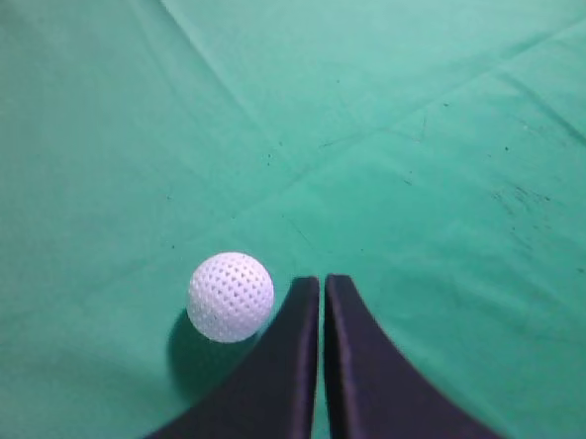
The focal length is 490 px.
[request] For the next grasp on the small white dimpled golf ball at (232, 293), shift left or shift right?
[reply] Left.
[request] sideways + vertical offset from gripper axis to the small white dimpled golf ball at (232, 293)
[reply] Left by 40 mm, then down by 47 mm.
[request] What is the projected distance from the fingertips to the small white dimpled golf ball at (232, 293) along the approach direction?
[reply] About 80 mm.
